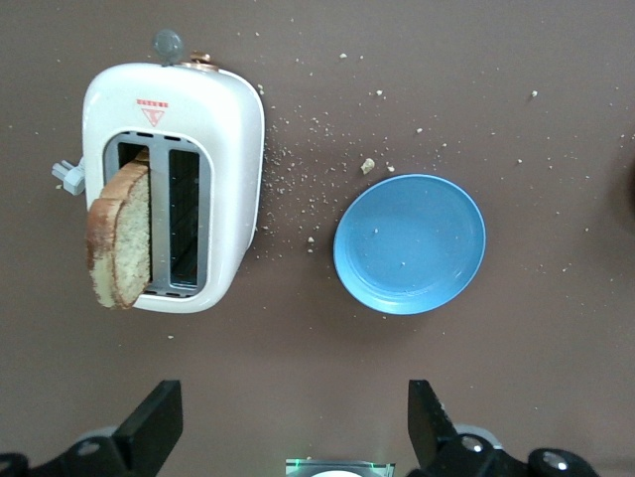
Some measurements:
Suppose the image is cut down the middle and the two halves trade places. Would the toaster then sit in the right-hand half? yes
Would packing the toaster away shrink the tally of items left of the gripper in the camera's view? yes
